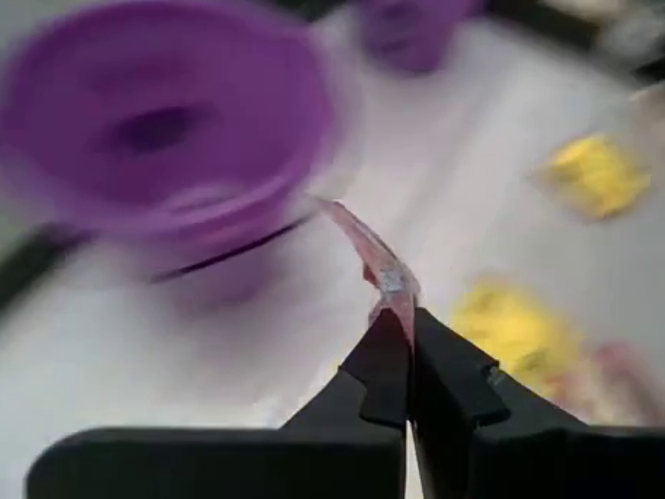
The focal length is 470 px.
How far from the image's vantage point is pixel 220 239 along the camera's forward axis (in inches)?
8.21

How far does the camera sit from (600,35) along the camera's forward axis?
516 millimetres

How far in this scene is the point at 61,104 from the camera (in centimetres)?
26.3

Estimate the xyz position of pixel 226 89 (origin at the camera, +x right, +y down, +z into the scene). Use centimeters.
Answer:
(-6.8, -10.2, 30.7)

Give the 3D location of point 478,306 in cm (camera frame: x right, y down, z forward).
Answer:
(10.1, 3.9, 32.1)

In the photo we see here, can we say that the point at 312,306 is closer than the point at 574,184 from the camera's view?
Yes

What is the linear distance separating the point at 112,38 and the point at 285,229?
0.526 ft

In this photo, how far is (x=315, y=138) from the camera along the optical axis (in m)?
0.221

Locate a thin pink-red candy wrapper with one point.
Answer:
[367, 255]

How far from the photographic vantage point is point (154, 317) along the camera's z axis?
0.310 m

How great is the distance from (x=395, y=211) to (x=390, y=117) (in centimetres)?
10.9

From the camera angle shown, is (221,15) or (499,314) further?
(499,314)

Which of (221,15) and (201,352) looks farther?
(201,352)

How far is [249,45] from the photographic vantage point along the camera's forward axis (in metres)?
0.279

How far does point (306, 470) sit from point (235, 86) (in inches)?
11.76

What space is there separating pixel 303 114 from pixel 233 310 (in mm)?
136

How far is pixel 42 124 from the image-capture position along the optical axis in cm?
25.1

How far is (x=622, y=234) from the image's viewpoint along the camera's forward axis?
1.228 feet
